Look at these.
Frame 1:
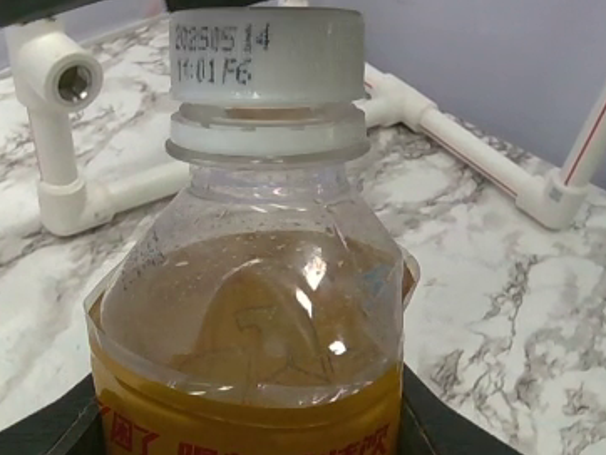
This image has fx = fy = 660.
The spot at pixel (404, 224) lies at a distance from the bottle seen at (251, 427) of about 49.1 cm.
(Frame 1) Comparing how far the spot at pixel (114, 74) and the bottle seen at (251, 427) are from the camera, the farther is the spot at pixel (114, 74).
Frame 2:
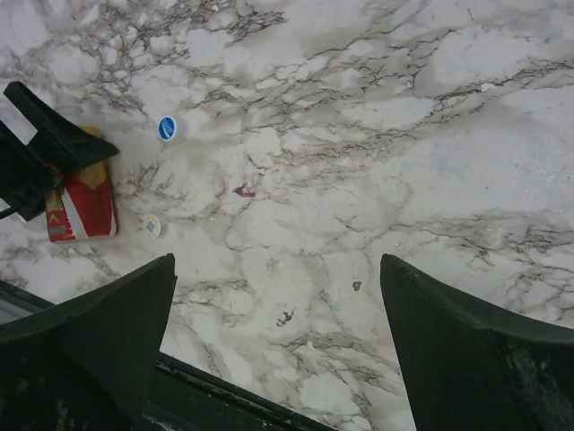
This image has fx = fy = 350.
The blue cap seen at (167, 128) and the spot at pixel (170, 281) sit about 28.8 cm from each other.
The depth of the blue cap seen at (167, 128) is 39.1 cm.
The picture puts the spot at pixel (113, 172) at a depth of 45.9 cm.
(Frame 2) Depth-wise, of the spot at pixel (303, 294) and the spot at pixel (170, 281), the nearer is the spot at pixel (170, 281).
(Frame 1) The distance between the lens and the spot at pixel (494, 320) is 49.7 cm.
